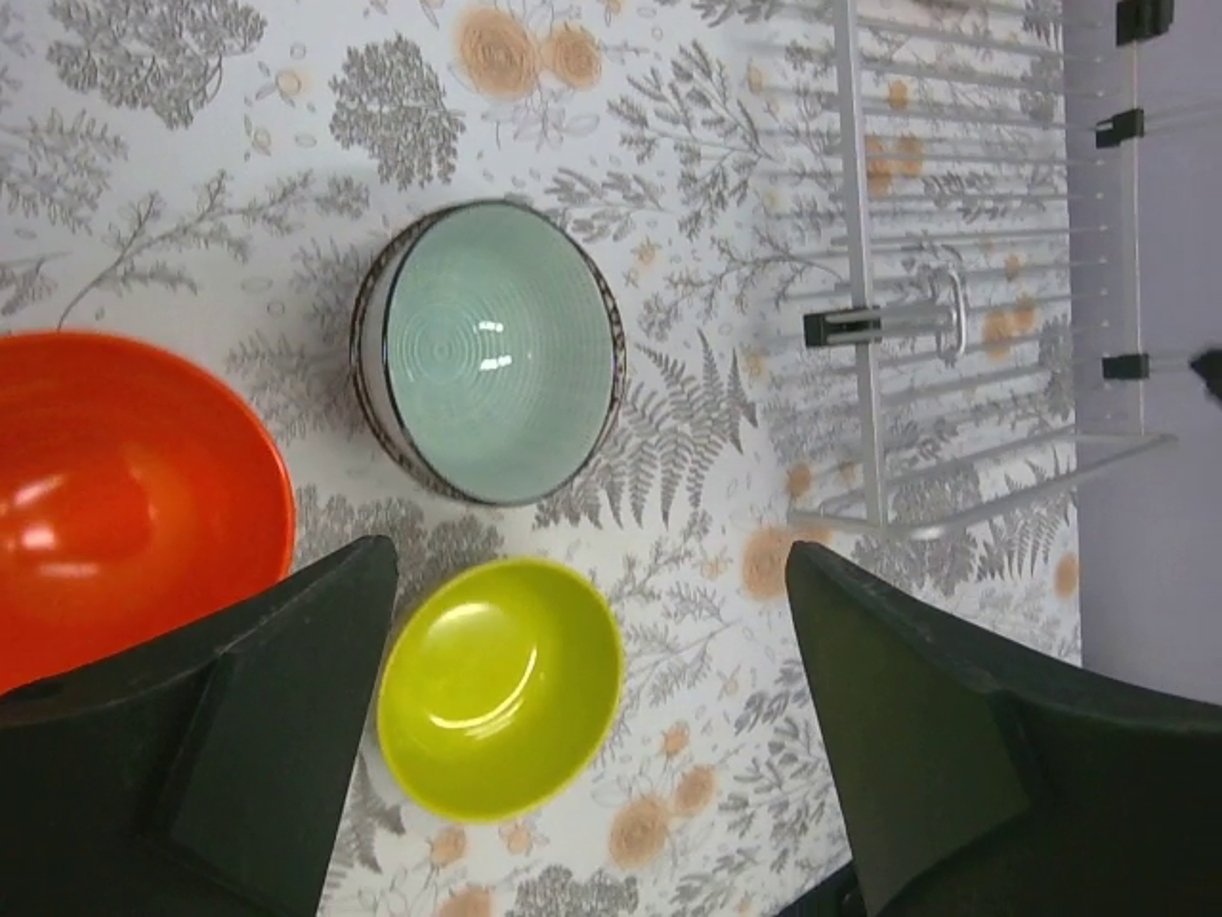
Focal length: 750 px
| the lime green bowl at column 499, row 696 breadth | 112 mm |
| the red-orange bowl at column 146, row 491 vs the pale mint bowl at column 485, row 323 closest | the red-orange bowl |
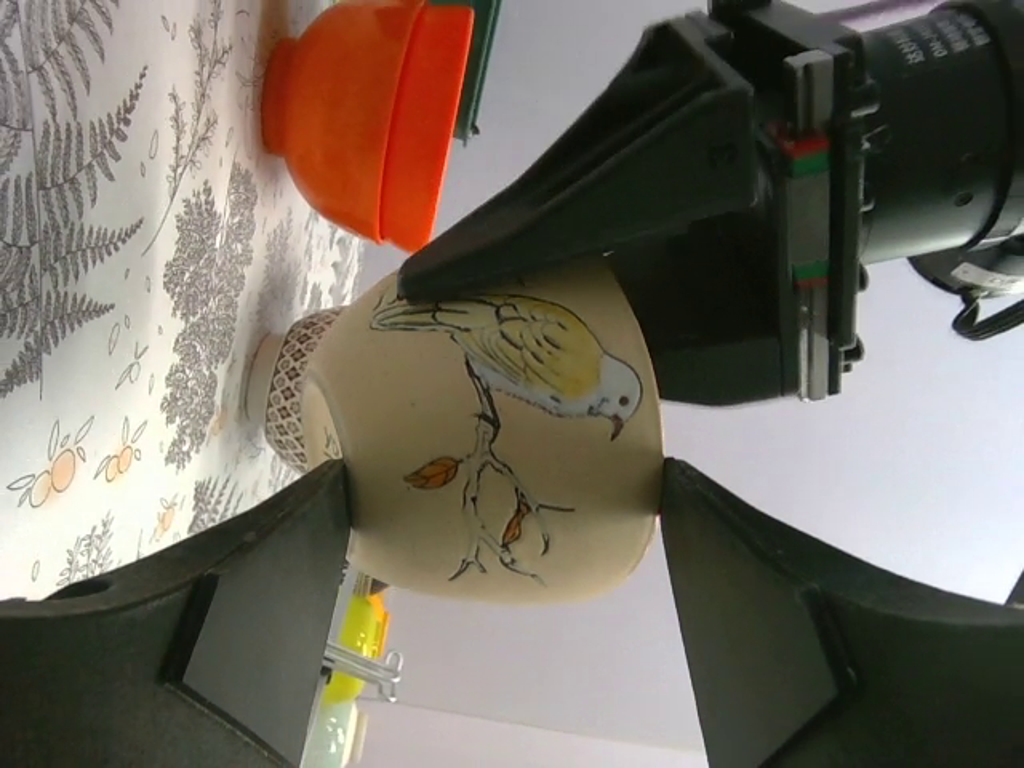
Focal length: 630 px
| the beige bowl breadth | 89 mm |
